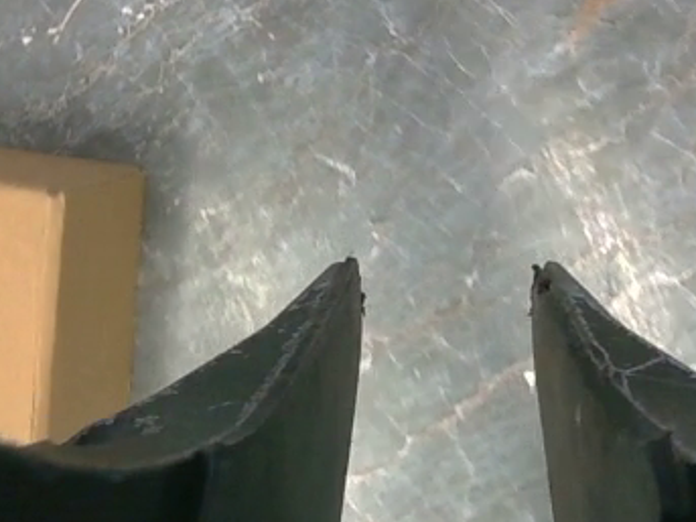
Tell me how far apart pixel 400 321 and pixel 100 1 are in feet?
0.540

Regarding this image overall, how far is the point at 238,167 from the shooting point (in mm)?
306

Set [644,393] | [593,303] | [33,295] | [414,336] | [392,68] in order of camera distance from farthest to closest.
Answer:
[414,336] → [392,68] → [33,295] → [593,303] → [644,393]

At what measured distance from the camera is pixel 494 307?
0.302m

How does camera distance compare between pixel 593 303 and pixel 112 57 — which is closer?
pixel 593 303

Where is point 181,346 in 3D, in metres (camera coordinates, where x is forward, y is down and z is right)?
(0.325, 0.033, -0.064)

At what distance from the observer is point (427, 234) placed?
300 millimetres

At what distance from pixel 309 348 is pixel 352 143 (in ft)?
0.661

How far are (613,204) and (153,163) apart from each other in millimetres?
175

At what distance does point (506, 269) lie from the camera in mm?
297

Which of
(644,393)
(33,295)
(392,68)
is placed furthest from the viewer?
(392,68)

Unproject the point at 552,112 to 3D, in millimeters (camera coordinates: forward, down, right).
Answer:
(282, -54, 75)

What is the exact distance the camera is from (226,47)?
0.973ft

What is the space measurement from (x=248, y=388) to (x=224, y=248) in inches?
8.90

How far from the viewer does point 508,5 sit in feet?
0.906

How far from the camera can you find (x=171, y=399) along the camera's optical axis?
0.295 ft

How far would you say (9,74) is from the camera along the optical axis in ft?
1.026

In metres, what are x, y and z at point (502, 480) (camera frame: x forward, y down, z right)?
(0.316, 0.087, 0.061)

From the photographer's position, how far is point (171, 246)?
317 millimetres

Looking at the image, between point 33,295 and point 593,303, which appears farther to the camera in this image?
point 33,295

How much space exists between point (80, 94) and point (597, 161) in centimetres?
19.6

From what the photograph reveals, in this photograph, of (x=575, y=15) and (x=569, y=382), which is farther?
(x=575, y=15)

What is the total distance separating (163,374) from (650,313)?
0.192 metres
